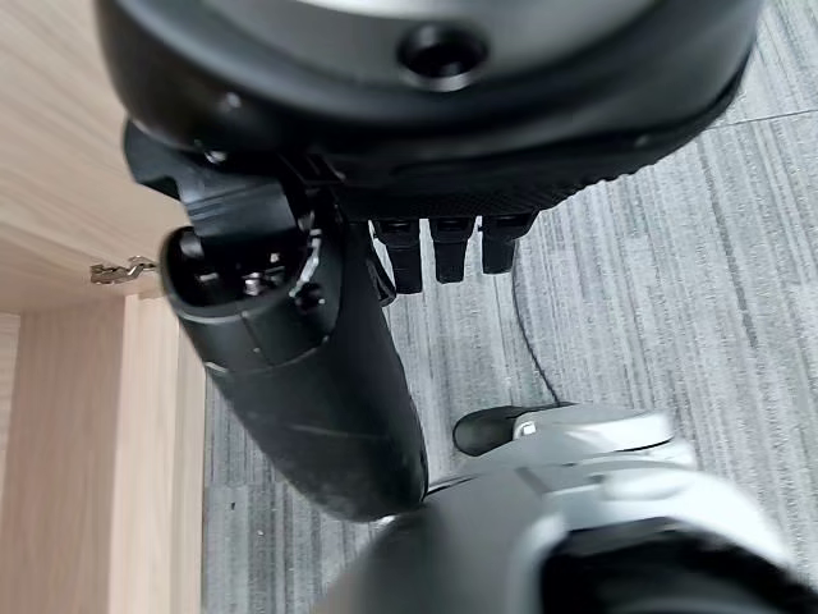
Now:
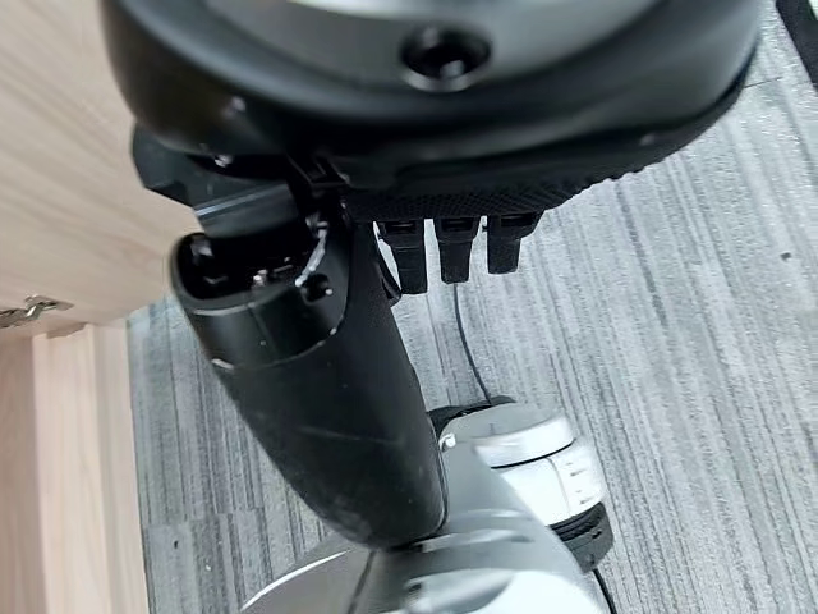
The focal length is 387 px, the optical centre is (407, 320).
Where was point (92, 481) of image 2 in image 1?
[166, 435]
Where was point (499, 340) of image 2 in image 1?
[569, 345]
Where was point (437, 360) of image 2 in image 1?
[502, 358]
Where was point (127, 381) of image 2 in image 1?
hidden
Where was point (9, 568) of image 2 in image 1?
[79, 509]
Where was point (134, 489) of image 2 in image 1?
[201, 448]
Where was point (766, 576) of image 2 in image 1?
out of view
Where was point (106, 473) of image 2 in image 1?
[179, 430]
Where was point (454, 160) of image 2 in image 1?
on the gripper
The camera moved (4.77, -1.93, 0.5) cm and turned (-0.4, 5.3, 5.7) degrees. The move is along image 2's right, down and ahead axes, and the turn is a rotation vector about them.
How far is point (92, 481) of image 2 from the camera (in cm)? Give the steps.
Same point in image 1: (166, 435)
Lens distortion: small
Corrected for the turn = (166, 435) rotated by (0.4, -5.3, -5.7) degrees = (128, 466)
Parallax in x = 128 − 92 = 36 px
Pixels from centre = 128 − 407 = -279 px
Depth = (focal length × move right − pixels from centre × move ahead) ÷ parallax = (387 × 4.77 − (-279) × 0.5) ÷ 36 = (1845.99 − (-139.5)) ÷ 36 = 1985.49 ÷ 36 = 55.2 cm
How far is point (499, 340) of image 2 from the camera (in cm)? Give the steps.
Same point in image 1: (569, 345)
Lens distortion: small
Corrected for the turn = (569, 345) rotated by (0.4, -5.3, -5.7) degrees = (530, 328)
Parallax in x = 530 − 499 = 31 px
Pixels from centre = 530 − 407 = 123 px
Depth = (focal length × move right − pixels from centre × move ahead) ÷ parallax = (387 × 4.77 − 123 × 0.5) ÷ 31 = (1845.99 − 61.5) ÷ 31 = 1784.49 ÷ 31 = 57.6 cm
